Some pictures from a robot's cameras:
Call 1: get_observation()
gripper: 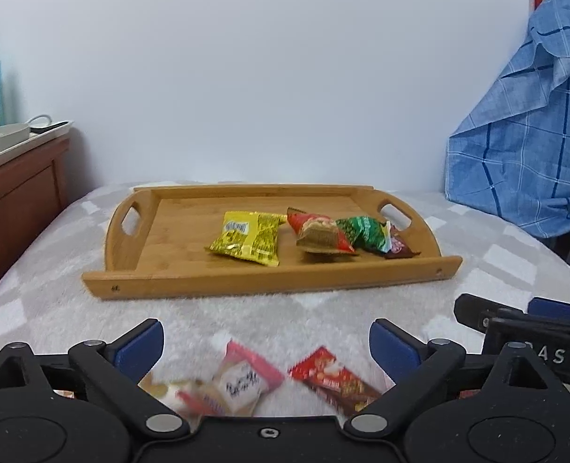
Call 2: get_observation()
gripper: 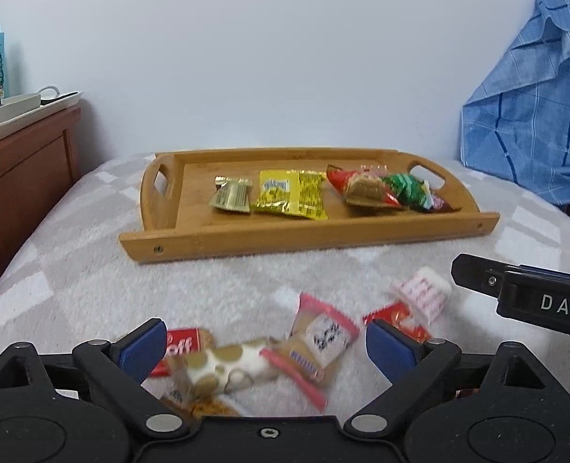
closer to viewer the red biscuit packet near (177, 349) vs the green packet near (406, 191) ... The red biscuit packet
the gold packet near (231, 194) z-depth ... 35.6 centimeters
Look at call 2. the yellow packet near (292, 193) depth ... 35.8 centimeters
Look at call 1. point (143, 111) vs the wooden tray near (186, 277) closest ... The wooden tray near (186, 277)
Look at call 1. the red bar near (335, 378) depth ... 21.9 centimeters
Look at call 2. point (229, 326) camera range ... 22.3 centimeters
